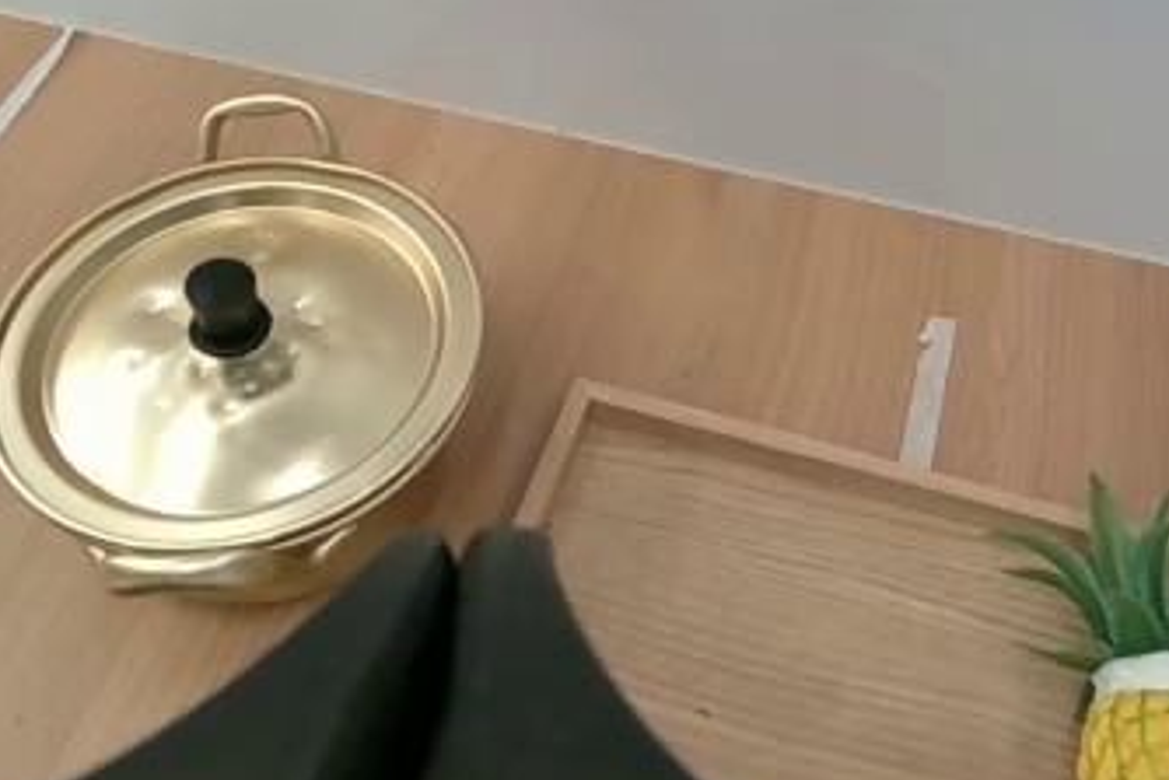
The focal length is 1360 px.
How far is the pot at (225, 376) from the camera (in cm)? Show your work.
Real span ~ 16.5 cm
Edges: (79, 536), (415, 200)
Span in pixels = sqrt((415 - 79)**2 + (536 - 200)**2) = 475 px
Distance from the camera = focal length * real span / span in pixels = 1360 * 16.5 / 475 = 47.2 cm
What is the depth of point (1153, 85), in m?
0.520
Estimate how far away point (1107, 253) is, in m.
0.588
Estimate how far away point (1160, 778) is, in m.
0.373
